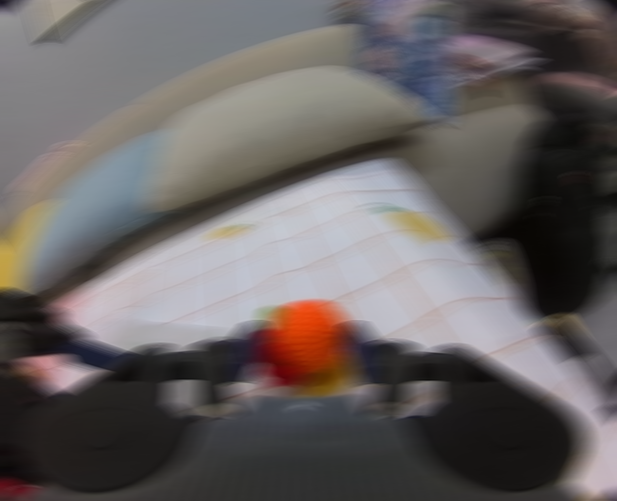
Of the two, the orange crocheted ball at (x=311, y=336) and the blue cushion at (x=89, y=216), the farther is the blue cushion.
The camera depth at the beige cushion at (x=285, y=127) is 358 mm.
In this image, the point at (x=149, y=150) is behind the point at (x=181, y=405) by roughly 326 mm.
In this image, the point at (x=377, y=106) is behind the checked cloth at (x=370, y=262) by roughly 130 mm.
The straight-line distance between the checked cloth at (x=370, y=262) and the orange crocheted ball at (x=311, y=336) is 122 mm.
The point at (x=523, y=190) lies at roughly 468 mm from the camera.
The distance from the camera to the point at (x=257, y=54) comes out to 863 mm.
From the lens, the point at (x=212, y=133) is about 380 mm away.
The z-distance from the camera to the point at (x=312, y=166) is 411 mm.
